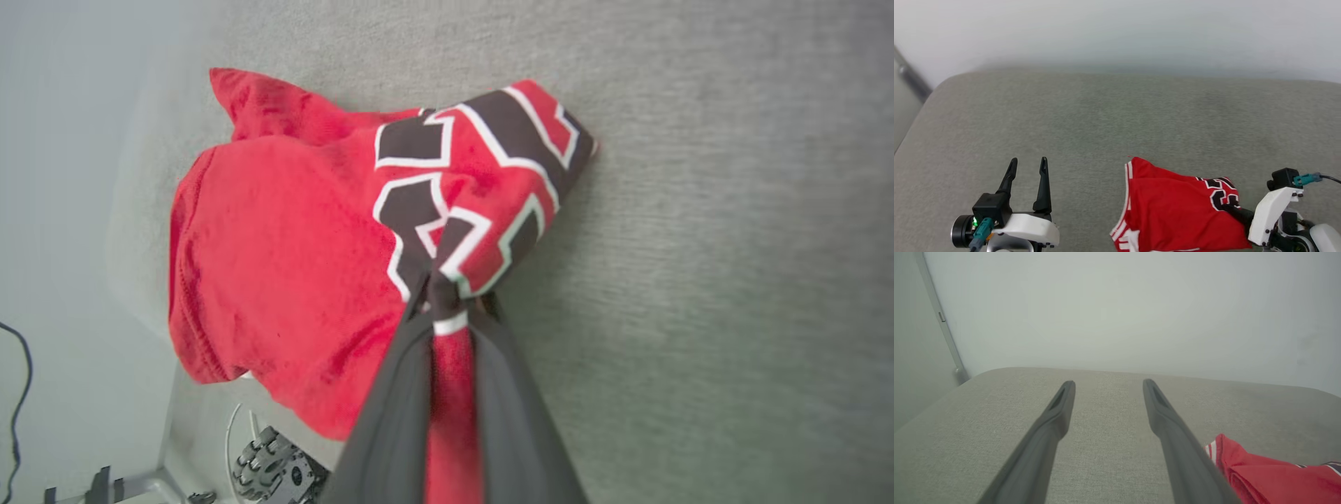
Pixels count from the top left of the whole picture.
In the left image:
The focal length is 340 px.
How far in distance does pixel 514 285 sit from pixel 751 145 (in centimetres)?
8.4

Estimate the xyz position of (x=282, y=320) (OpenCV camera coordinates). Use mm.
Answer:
(-70, 31, 146)

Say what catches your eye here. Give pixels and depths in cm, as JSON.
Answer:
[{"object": "red basketball T-shirt", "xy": [279, 244], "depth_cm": 14.8}]

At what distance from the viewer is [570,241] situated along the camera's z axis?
12.0 centimetres

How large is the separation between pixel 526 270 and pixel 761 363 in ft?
0.24

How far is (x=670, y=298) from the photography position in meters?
0.10

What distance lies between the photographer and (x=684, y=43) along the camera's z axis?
10.6cm

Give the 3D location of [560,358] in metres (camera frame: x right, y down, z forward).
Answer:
(0.041, 0.039, 0.121)

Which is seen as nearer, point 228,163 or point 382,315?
point 382,315

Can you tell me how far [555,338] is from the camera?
122 millimetres

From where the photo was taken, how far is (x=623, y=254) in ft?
0.36

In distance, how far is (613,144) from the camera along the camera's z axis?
115 mm

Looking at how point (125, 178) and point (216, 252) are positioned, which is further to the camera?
point (125, 178)

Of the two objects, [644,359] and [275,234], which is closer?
[644,359]

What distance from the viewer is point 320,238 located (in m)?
0.14

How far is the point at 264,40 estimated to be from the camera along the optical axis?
0.26m

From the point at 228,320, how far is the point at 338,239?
0.265ft

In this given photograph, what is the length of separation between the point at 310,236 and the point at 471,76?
9.6 cm
